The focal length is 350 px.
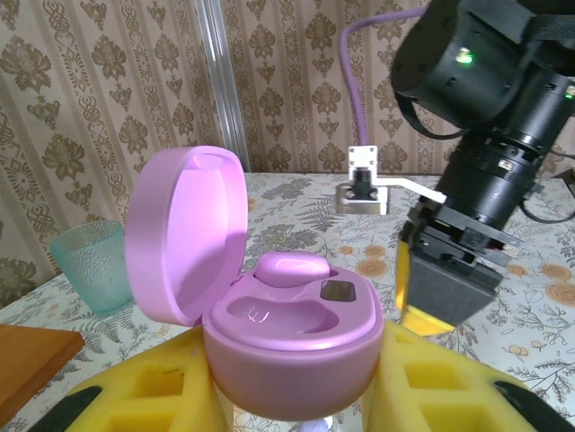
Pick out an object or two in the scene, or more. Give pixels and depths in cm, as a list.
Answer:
- pink charging case (296, 342): 6.3 cm

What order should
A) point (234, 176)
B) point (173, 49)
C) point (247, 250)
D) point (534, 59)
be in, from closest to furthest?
1. point (234, 176)
2. point (534, 59)
3. point (247, 250)
4. point (173, 49)

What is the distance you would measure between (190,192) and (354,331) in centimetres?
5.6

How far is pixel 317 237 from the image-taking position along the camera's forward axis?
0.533 m

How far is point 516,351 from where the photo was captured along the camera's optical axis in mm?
299

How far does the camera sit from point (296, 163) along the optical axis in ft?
2.899

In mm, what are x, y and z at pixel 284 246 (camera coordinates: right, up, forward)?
(-9, -44, 520)

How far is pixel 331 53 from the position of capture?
734 mm

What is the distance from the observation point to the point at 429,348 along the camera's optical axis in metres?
0.073

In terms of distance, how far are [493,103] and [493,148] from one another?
35 mm

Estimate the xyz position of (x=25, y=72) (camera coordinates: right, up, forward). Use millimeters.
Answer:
(-375, 204, 491)

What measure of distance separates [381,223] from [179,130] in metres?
0.485

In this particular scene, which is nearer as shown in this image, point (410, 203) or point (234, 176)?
point (234, 176)

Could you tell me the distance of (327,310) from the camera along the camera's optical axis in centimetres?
7.6

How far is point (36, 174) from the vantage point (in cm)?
51.0

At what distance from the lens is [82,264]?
1.255 feet

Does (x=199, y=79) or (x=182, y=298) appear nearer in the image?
(x=182, y=298)

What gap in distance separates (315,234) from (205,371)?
0.477 m
